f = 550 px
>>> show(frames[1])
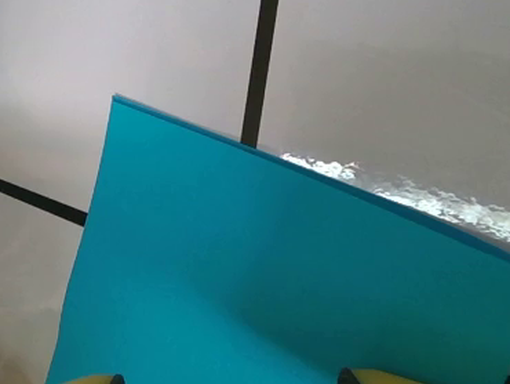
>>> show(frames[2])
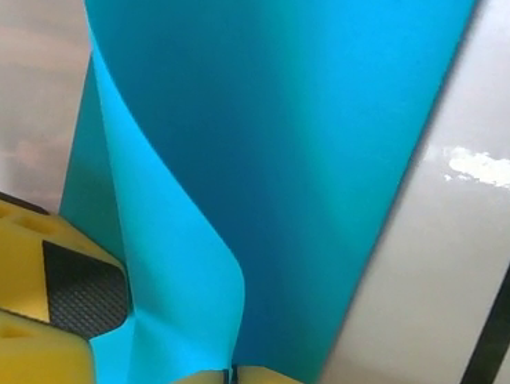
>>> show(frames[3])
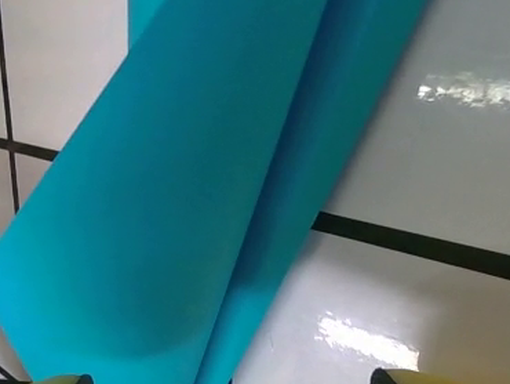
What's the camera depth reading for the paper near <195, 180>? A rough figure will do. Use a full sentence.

From where the picture was taken, the paper near <195, 180> is about 9 cm away.

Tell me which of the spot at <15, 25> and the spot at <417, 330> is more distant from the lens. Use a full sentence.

Comparing the spot at <15, 25> with the spot at <417, 330>, the object at greater depth is the spot at <15, 25>.

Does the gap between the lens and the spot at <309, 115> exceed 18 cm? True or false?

False.

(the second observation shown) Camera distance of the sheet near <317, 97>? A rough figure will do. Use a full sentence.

The distance between the lens and the sheet near <317, 97> is 9 cm.

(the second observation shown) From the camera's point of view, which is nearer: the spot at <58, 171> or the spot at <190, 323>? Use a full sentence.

Looking at the spot at <58, 171> and the spot at <190, 323>, the camera sits closer to the spot at <190, 323>.

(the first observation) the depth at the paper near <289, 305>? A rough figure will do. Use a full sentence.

The distance from the camera to the paper near <289, 305> is 10 cm.

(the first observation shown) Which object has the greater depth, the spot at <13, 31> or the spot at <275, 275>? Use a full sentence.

Of the spot at <13, 31> and the spot at <275, 275>, the more remote from the camera is the spot at <13, 31>.

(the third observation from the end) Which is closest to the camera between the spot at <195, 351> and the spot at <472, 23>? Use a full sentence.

Checking the spot at <195, 351> against the spot at <472, 23>, the one with less depth is the spot at <472, 23>.

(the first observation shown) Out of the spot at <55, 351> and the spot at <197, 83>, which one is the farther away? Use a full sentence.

Out of the spot at <55, 351> and the spot at <197, 83>, the one further from the camera is the spot at <55, 351>.

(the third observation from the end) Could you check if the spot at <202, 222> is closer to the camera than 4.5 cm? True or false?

False.

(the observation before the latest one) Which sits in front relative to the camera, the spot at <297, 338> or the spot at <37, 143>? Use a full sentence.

Depth-wise, of the spot at <297, 338> and the spot at <37, 143>, the nearer is the spot at <297, 338>.

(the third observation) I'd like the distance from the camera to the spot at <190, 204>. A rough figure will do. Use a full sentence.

Measured from the camera, the spot at <190, 204> is 10 cm away.

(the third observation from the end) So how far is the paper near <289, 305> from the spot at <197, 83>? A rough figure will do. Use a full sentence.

The actual distance between the paper near <289, 305> and the spot at <197, 83> is close to 5 cm.

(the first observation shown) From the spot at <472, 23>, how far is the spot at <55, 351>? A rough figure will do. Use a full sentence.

The estimated distance from the spot at <55, 351> to the spot at <472, 23> is 13 cm.

